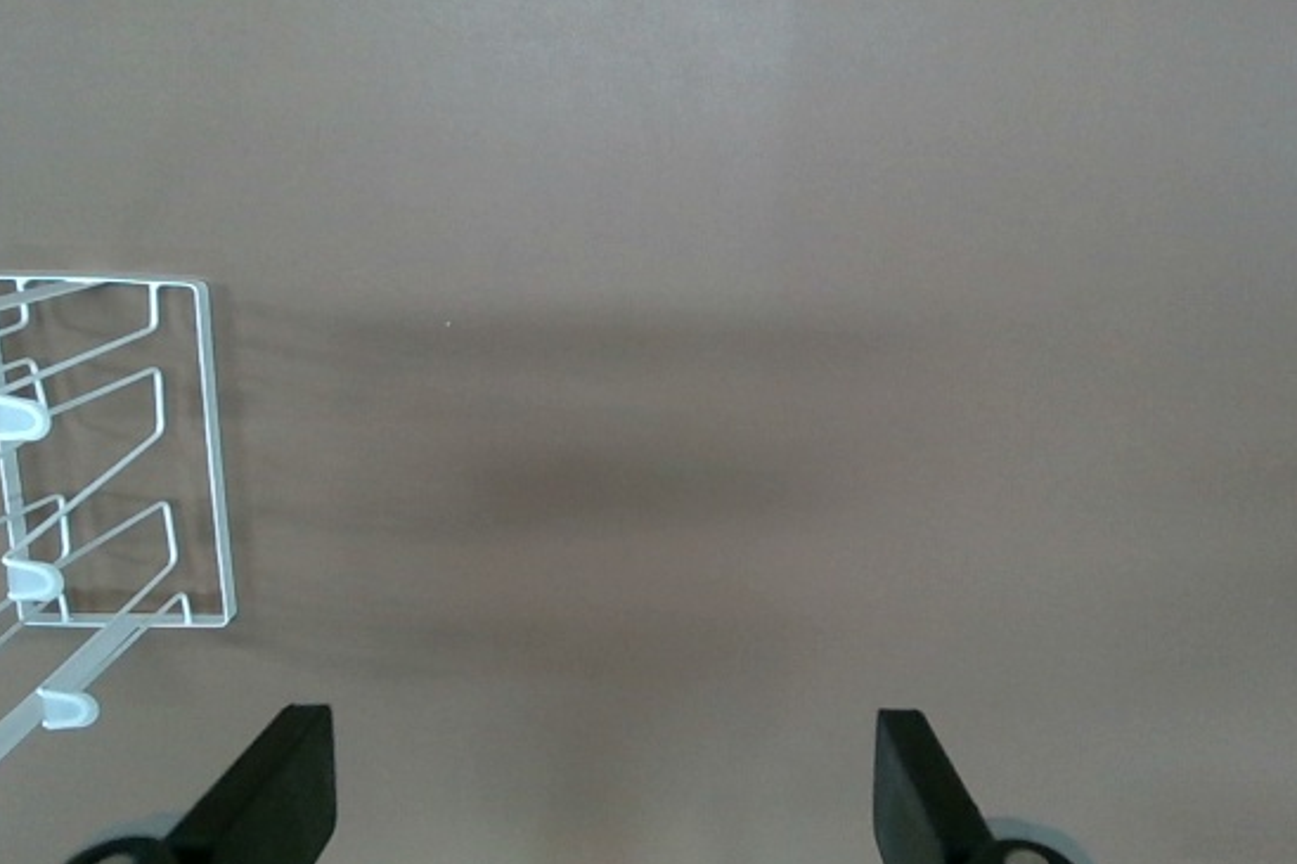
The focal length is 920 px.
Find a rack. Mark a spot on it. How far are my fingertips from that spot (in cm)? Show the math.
Where the fingertips would meet: pixel (610, 724), depth ≈ 16.4 cm
Rack: pixel (126, 545), depth ≈ 59.4 cm
Ahead = object depth − fingertip depth = 59.4 − 16.4 = 43.0 cm
Right of the fingertips ≈ -34.3 cm
Down from the fingertips ≈ 4.8 cm
Straight-line distance = √(ahead² + right² + down²) = √(43.0² + (-34.3)² + 4.8²) = 55.2 cm
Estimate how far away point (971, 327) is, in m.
0.576
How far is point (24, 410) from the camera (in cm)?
42.4
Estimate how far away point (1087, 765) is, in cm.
66.1
